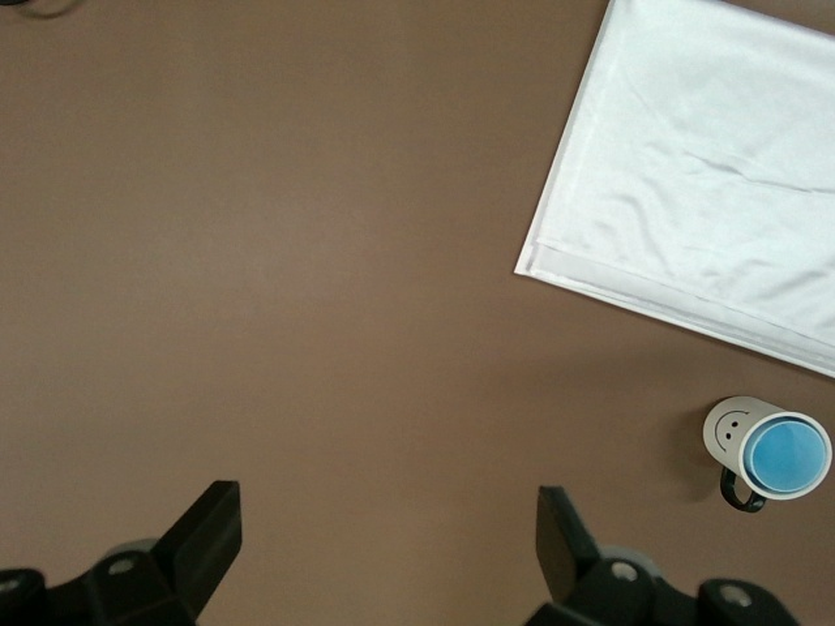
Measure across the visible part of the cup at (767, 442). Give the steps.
True span ≈ 10.8 cm
Edge pixels: (752, 398), (787, 498)
Apparent span = √((787 − 752)² + (498 − 398)²) = 106 px
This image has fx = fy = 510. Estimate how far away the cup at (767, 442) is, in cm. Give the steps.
Distance from the camera = focal length × true span ÷ apparent span = 510 × 10.8 ÷ 106 = 52.0 cm
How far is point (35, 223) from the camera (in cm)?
61.5
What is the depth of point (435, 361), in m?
0.61
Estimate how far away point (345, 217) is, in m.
0.60
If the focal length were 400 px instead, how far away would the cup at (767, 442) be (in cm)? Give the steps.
Distance from the camera = focal length × true span ÷ apparent span = 400 × 10.8 ÷ 106 = 40.8 cm
